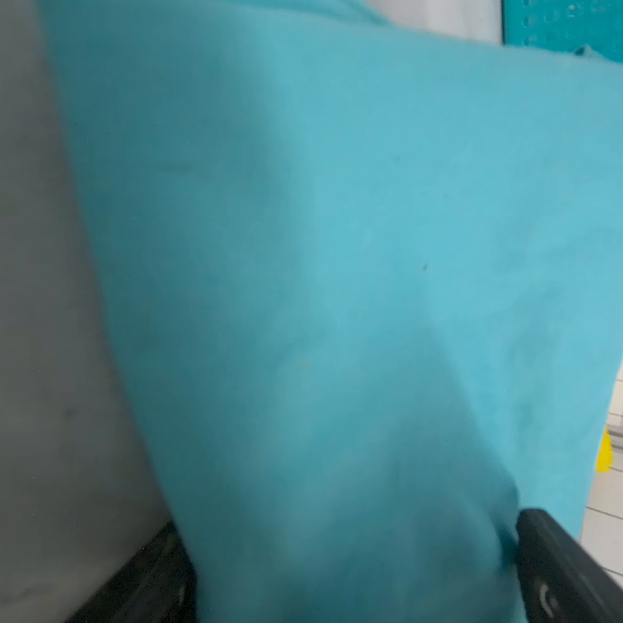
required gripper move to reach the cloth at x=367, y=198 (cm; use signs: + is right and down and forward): +0.0, -7.4, -0.1
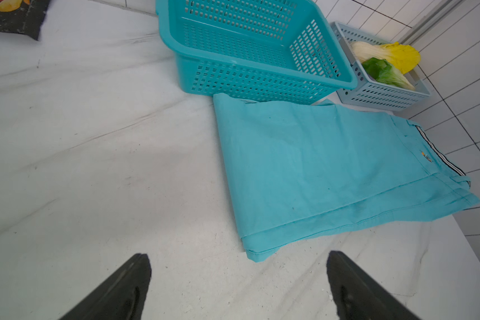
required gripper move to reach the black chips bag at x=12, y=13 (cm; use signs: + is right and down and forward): -30.5, -13.0, +25.5
